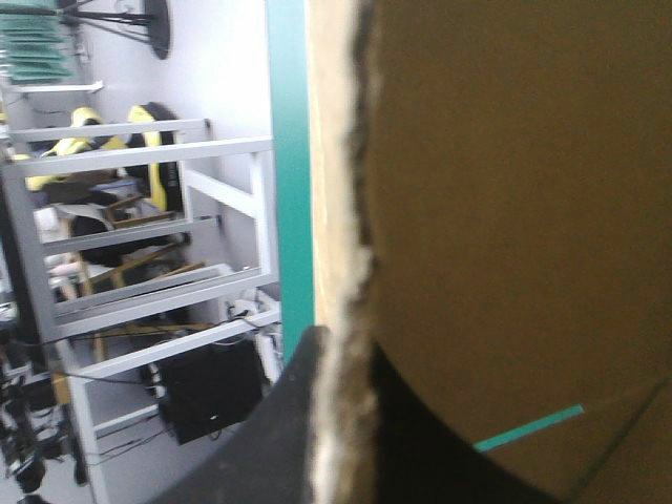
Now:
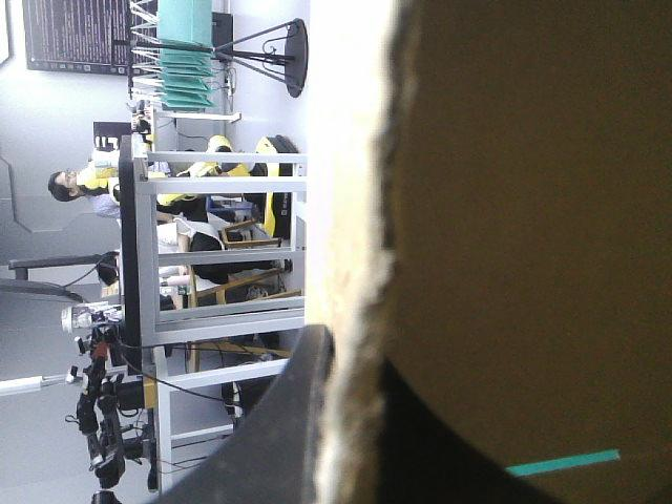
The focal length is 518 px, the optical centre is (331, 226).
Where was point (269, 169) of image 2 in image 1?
[148, 139]
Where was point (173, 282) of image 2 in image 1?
[62, 272]
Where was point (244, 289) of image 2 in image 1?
[142, 268]
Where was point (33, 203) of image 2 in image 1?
out of view
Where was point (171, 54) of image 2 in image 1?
[11, 19]
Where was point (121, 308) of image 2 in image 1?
[11, 306]
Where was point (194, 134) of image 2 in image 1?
[52, 109]
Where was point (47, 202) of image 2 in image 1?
out of view
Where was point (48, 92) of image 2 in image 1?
out of view
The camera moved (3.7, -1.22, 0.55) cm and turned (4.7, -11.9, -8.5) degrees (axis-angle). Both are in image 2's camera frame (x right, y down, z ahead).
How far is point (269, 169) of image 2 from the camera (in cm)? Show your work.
Same point in image 1: (148, 139)
Lens distortion: small
Corrected for the turn = (148, 139) rotated by (-4.7, 11.9, 8.5) degrees = (274, 168)
Disparity in x = 274 - 269 = 5 px, too small to triangulate
Estimated depth ~ 320.6 cm
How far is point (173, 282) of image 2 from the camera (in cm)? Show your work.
Same point in image 1: (62, 272)
Lens distortion: small
Corrected for the turn = (62, 272) rotated by (-4.7, 11.9, 8.5) degrees = (179, 280)
Disparity in x = 179 - 173 = 6 px, too small to triangulate
Estimated depth ~ 353.0 cm
